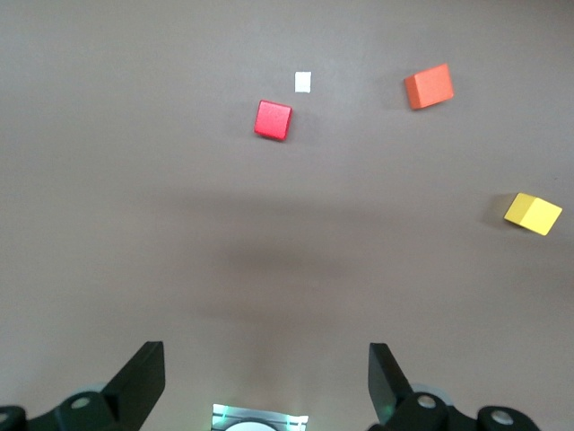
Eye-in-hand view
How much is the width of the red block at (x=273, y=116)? about 5.3 cm
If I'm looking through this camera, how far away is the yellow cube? about 56.4 cm
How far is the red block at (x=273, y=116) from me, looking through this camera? about 53.6 cm
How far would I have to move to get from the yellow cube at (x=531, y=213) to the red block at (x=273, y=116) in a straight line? about 44.7 cm
